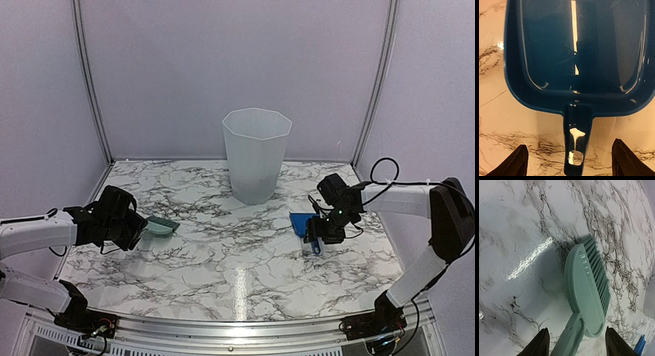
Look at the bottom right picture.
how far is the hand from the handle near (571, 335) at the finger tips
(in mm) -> 5
